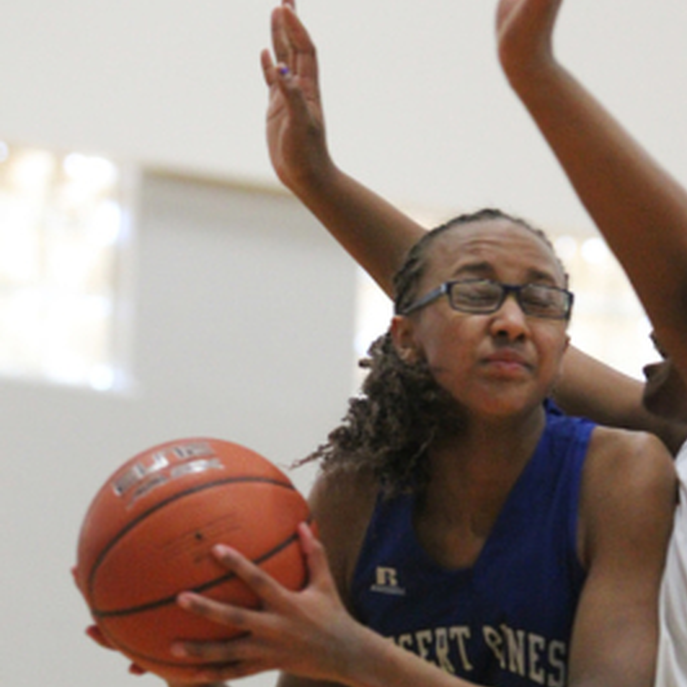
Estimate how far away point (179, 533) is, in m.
2.860
